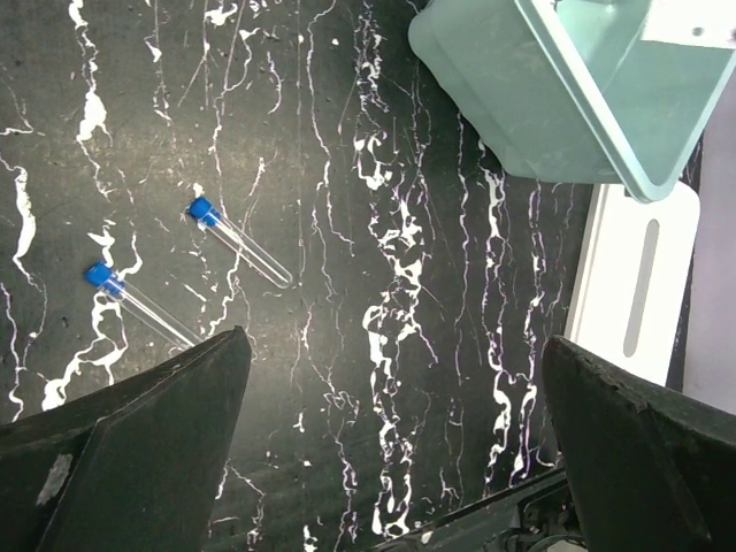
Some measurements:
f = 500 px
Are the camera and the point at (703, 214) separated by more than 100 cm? no
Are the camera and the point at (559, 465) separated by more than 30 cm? yes
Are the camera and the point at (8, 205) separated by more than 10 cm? yes
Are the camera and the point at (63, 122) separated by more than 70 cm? no
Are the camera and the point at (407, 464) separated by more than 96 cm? no
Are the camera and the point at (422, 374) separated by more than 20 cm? yes
